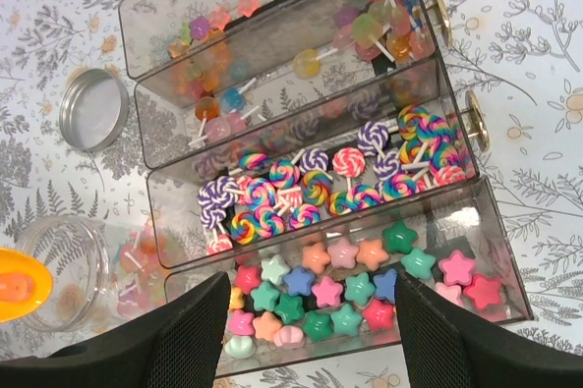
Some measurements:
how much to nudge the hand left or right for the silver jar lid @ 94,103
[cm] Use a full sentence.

The side offset from the fingertips to the silver jar lid @ 94,103 works out to 23.5 cm left.

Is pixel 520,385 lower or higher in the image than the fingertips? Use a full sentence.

In the image, pixel 520,385 appears lower than the fingertips.

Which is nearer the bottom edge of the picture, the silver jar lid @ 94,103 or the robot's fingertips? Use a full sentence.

The robot's fingertips are closer to the bottom edge than the silver jar lid @ 94,103.

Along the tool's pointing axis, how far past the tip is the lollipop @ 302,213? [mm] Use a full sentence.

The along-axis distance from the fingertips to the lollipop @ 302,213 works out to 123 mm.

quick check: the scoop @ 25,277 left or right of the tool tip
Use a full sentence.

Horizontally, the scoop @ 25,277 is offset from the gripper to the left.

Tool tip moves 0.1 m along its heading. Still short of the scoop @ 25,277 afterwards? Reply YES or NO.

NO

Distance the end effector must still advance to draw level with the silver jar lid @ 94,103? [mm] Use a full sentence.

The along-axis distance from the fingertips to the silver jar lid @ 94,103 works out to 284 mm.

